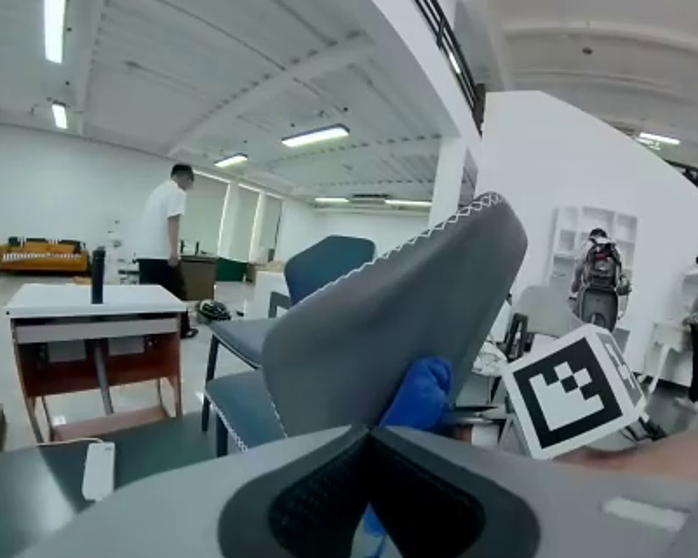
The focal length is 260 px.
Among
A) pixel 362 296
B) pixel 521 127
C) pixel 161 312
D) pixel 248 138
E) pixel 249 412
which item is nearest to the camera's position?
pixel 362 296

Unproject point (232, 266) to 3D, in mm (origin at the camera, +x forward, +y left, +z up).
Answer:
(5373, 2466, 282)

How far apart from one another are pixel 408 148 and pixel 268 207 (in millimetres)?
3163

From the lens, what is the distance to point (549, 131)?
2.803 m

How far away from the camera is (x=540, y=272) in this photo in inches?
108.56

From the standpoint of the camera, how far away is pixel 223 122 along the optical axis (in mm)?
3303

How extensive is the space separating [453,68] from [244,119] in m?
2.918

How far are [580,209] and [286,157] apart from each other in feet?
16.120

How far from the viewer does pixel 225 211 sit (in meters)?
5.123

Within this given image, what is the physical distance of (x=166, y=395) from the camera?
1203mm

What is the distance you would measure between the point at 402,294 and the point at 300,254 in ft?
3.335

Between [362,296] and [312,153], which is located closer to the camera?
[362,296]

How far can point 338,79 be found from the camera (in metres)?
2.438

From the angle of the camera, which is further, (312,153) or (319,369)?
(312,153)

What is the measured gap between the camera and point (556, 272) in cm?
264.2

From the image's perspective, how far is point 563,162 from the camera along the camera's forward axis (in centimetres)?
269.5

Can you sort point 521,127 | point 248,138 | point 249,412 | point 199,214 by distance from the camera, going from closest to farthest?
point 249,412, point 521,127, point 248,138, point 199,214

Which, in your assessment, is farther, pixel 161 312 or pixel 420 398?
pixel 161 312

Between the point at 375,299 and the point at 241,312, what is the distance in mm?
3795

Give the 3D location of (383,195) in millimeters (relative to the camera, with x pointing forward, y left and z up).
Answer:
(5577, -739, 1814)

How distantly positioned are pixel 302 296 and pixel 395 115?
288.6 centimetres

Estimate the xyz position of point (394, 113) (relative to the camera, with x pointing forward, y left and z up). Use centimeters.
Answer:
(292.1, -52.6, 201.0)

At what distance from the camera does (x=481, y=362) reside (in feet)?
2.543
